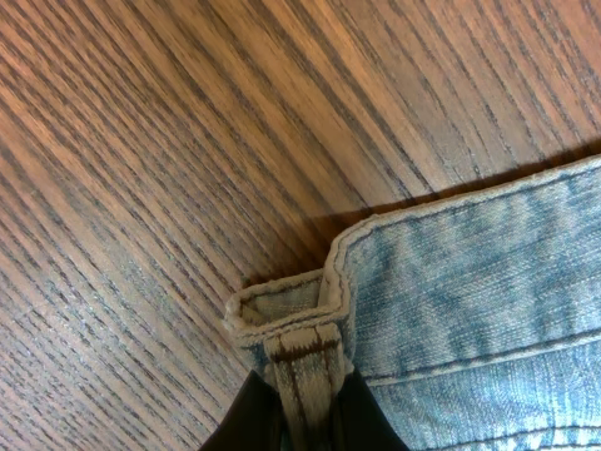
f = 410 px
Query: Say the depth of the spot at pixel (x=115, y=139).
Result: About 4 in.
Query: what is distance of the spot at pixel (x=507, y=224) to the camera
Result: About 4 in.
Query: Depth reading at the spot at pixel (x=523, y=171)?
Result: About 4 in.
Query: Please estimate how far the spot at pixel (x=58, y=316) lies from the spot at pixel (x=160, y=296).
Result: About 1 in.
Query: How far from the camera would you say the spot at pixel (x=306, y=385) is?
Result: About 3 in.
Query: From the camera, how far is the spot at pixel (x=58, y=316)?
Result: About 4 in.
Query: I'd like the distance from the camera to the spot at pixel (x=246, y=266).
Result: About 4 in.
